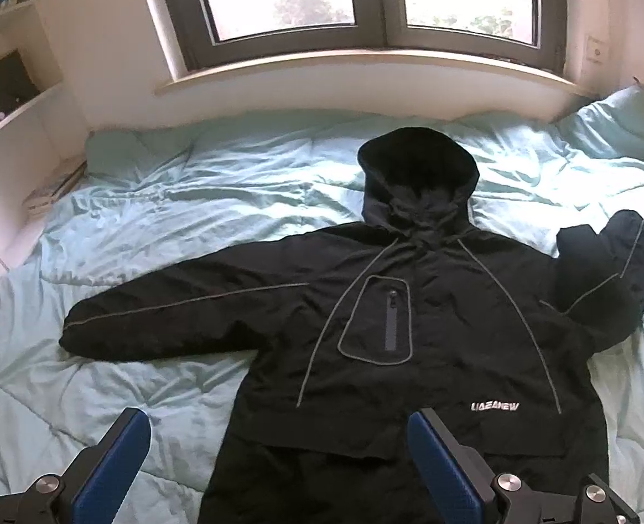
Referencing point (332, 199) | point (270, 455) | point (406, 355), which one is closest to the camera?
point (270, 455)

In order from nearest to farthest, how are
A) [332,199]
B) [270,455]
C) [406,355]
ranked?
[270,455]
[406,355]
[332,199]

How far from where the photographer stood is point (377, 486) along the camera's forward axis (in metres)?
0.343

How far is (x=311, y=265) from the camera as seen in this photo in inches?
23.86

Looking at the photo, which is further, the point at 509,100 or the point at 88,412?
the point at 509,100

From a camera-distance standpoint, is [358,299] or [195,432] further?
[358,299]

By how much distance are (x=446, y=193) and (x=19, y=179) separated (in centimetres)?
129.0

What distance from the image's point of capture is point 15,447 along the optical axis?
1.147ft

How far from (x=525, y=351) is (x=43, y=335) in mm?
893

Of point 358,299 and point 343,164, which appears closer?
point 358,299

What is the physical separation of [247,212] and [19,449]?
26.05 inches

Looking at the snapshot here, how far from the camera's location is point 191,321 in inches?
20.63

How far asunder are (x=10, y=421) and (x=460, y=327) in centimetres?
81.7

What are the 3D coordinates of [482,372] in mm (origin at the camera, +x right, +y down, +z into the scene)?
(237, 150, 444)

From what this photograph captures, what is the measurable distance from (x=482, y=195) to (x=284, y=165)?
0.475m

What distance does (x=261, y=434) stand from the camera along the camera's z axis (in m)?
0.394

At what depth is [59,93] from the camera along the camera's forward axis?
87.0 cm

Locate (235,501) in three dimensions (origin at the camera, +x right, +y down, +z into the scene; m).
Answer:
(-0.097, 0.282, 0.329)

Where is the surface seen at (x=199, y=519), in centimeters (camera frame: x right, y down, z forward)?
(-14.0, 30.2, 30.6)

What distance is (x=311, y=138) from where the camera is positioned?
0.900 meters

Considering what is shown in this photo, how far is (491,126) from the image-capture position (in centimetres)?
84.2

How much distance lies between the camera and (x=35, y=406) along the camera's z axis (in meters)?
0.416

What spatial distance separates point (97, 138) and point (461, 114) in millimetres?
1185
